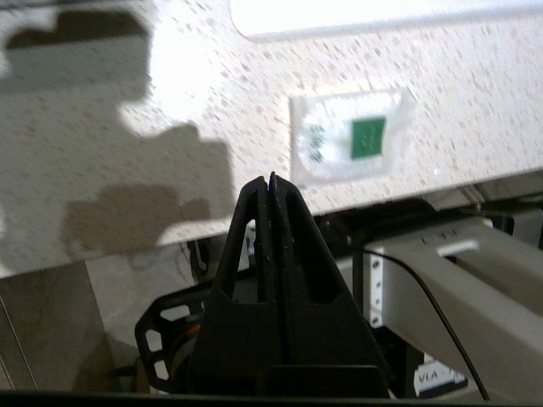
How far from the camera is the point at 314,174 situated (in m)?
0.279

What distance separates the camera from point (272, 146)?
0.261 m

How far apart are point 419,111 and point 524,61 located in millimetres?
100

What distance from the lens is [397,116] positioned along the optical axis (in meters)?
0.285

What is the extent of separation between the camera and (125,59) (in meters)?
0.213

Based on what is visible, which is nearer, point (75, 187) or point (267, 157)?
point (75, 187)

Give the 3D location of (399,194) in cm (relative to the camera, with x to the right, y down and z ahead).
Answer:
(10.3, -0.8, 31.0)

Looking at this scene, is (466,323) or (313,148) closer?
(313,148)

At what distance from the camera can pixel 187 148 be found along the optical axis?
0.795ft

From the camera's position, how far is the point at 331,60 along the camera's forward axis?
0.256 metres

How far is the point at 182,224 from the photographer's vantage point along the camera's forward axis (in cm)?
25.8

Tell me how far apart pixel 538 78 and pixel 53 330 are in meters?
0.878

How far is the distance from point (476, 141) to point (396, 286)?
0.762 ft

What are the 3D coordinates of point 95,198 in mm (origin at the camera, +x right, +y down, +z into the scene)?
(-116, -3, 232)

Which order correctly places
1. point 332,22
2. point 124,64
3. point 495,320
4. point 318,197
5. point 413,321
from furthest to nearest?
point 413,321 > point 495,320 > point 318,197 > point 332,22 > point 124,64

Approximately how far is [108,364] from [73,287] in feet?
1.305

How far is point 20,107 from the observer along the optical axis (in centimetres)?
20.2

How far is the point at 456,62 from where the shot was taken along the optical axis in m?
0.288

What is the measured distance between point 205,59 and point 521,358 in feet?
1.120

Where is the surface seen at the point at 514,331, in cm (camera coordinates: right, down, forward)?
(20.3, 10.8, 32.4)

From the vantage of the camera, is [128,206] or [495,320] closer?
[128,206]

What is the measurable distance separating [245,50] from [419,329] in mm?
388

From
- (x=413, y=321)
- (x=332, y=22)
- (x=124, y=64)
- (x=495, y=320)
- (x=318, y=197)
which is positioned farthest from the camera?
(x=413, y=321)
